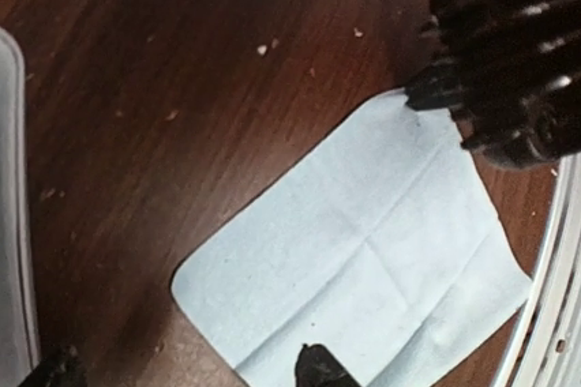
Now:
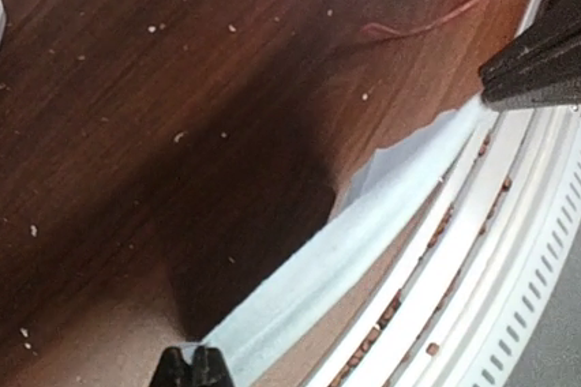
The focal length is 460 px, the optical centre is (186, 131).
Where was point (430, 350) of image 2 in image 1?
[559, 348]
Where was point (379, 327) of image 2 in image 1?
[523, 345]
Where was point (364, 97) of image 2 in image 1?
hidden
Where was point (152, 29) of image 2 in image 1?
[262, 49]
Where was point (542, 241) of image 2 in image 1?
out of view
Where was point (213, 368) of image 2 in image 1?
on the gripper
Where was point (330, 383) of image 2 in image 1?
out of view
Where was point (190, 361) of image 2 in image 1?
on the gripper
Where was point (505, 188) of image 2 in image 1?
out of view
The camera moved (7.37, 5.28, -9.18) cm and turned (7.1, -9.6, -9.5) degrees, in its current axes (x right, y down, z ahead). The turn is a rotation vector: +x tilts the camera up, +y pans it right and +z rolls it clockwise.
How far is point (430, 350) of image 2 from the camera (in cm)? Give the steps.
Same point in image 1: (559, 348)
Lens distortion: too large to triangulate
Depth by eye ≈ 22.0 cm
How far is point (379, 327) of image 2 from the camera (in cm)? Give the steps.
Same point in image 1: (523, 345)
Lens distortion: too large to triangulate
Depth by eye ≈ 22.3 cm
